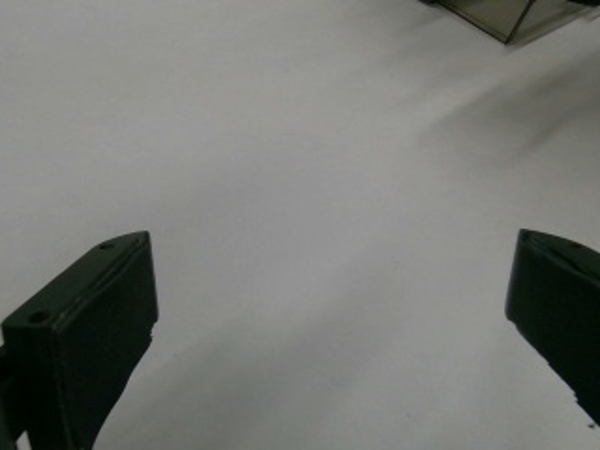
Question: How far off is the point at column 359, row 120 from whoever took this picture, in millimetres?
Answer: 206 millimetres

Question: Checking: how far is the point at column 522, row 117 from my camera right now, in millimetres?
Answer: 224 millimetres

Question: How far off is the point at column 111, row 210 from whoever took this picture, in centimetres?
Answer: 16 centimetres

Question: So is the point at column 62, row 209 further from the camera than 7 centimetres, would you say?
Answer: yep

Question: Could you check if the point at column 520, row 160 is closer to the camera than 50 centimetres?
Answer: yep

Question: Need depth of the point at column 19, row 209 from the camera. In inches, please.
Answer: 6 inches

